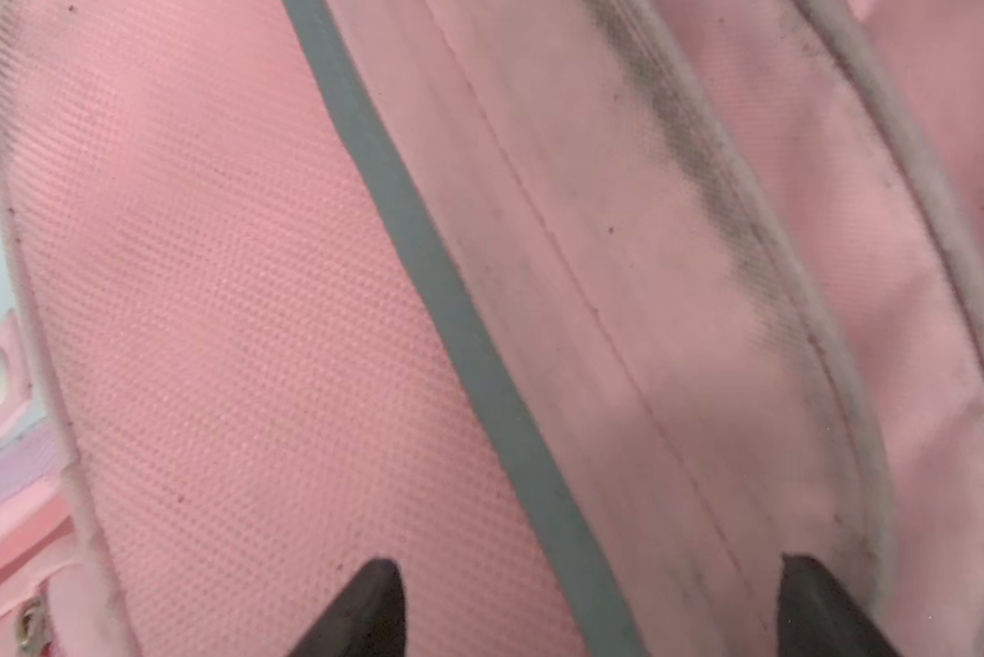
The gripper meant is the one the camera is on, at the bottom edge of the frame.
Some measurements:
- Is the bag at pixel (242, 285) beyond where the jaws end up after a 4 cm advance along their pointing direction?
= yes
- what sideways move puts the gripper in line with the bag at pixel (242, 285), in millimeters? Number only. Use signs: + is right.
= -72
